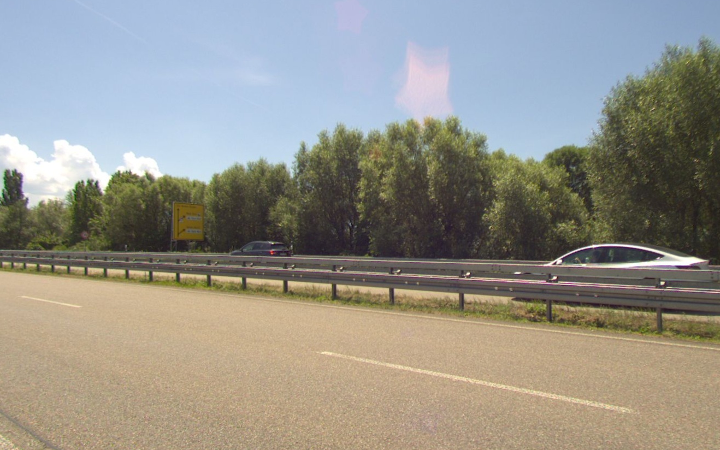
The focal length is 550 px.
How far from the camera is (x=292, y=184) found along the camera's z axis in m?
42.9

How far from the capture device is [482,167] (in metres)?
32.5

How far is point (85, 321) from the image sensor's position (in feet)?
33.4

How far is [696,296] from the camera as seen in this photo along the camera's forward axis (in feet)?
27.7

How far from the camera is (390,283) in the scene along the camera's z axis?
1270cm

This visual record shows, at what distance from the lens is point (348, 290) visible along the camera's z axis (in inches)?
599

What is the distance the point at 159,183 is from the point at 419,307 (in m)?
57.3

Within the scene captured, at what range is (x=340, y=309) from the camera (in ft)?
39.5

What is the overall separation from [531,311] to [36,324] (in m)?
9.53

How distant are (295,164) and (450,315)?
34074mm

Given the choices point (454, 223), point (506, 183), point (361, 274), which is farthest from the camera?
point (454, 223)

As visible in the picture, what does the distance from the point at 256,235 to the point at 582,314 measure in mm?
43247

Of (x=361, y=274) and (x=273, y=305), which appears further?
(x=361, y=274)

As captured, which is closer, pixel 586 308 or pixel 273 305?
pixel 586 308

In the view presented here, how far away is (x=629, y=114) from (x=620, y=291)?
20.6m

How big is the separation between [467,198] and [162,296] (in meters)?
20.3

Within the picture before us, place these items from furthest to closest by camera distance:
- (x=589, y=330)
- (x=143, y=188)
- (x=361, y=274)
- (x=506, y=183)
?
(x=143, y=188), (x=506, y=183), (x=361, y=274), (x=589, y=330)

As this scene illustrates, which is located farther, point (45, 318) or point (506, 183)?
point (506, 183)

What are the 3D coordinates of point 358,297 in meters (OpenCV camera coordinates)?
(-0.02, 1.82, 14.07)

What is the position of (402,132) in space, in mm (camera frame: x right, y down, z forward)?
(2645, -5501, 33407)

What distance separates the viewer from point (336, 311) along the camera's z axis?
38.4 ft

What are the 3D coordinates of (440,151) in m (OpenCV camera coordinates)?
(4.73, -4.19, 31.67)

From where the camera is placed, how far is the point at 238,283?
1882cm
